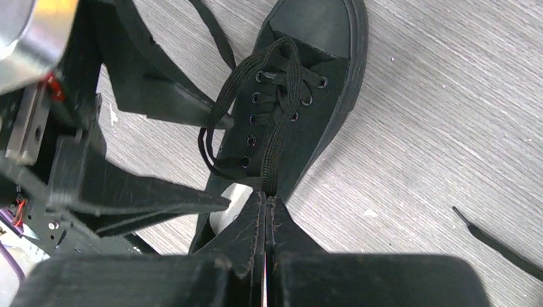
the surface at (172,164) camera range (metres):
0.338
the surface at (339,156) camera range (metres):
0.286
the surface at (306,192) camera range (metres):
0.301
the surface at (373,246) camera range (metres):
0.291
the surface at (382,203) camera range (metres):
0.282
